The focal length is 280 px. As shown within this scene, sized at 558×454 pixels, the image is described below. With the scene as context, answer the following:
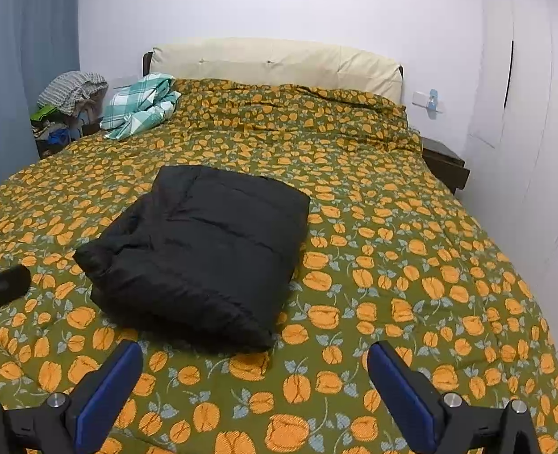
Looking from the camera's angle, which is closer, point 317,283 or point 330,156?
point 317,283

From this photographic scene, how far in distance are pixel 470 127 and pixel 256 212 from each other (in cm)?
198.0

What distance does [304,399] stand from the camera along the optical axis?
29.7 cm

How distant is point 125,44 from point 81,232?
1.879 metres

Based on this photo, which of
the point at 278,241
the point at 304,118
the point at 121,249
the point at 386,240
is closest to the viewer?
the point at 121,249

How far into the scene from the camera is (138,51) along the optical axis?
1.546 metres

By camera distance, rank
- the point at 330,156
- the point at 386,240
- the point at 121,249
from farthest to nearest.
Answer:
1. the point at 330,156
2. the point at 386,240
3. the point at 121,249

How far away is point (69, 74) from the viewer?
4.695 feet

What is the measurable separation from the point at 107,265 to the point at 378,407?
395mm

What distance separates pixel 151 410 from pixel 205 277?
0.188 m

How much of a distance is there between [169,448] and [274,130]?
1210 mm

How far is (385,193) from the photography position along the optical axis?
764 mm

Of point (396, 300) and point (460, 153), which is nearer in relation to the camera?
point (396, 300)

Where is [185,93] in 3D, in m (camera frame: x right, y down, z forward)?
(-0.526, -0.812, 1.441)

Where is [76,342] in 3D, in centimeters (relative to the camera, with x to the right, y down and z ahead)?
(-30.0, 16.5, 30.2)

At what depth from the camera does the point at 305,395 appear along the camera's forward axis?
30.2cm

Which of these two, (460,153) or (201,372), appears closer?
(201,372)

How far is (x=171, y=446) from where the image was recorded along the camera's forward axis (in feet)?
0.743

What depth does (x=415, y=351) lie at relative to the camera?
0.349 m

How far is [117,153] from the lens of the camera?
36.87 inches

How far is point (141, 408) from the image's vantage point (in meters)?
0.260

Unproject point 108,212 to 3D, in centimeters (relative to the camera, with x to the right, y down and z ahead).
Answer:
(-40.2, -4.5, 57.0)

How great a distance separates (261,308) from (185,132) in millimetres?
1076
